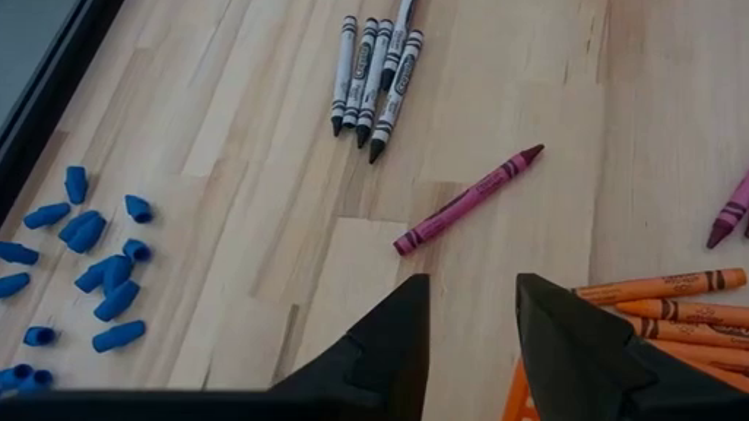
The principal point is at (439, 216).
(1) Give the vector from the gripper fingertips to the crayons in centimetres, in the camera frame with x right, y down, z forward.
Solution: [-4.9, -10.8, 17.7]
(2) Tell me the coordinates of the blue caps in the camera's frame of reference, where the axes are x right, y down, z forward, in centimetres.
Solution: [-21.7, 0.8, 29.0]
